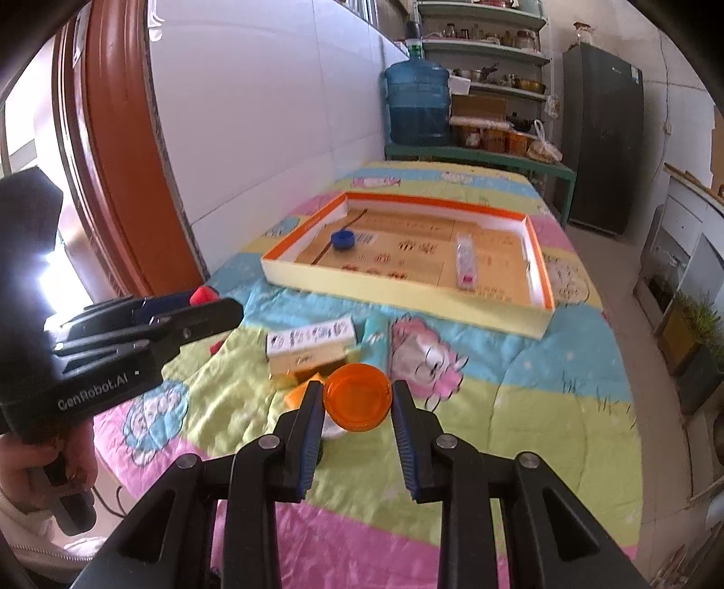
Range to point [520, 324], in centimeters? 21.5
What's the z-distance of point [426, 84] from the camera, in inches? 30.9
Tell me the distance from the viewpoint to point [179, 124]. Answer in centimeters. 22.9
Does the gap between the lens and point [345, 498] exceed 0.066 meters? yep
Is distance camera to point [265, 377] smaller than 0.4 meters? yep
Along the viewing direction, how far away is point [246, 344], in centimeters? 24.4
